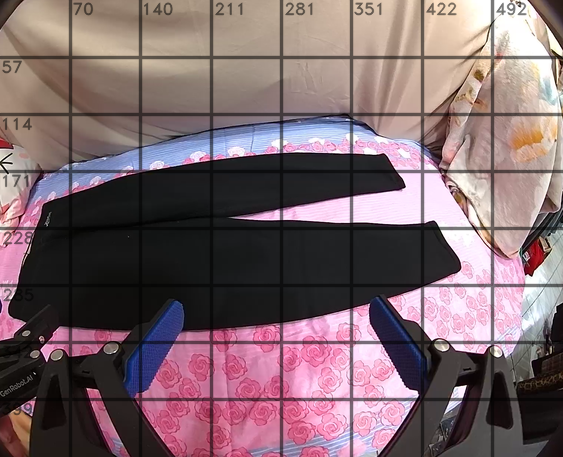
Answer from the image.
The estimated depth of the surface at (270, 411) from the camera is 20.3 cm.
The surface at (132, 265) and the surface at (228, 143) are 35.7 cm apart.
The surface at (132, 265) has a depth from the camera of 30.0 cm.
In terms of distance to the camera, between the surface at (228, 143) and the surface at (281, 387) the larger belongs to the surface at (228, 143).
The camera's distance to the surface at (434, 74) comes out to 37.4 cm.
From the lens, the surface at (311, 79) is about 40.5 cm away.
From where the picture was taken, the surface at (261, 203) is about 38.8 cm away.
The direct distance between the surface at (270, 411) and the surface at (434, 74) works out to 74.3 cm.
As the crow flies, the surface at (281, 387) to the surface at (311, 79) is 54.1 cm.
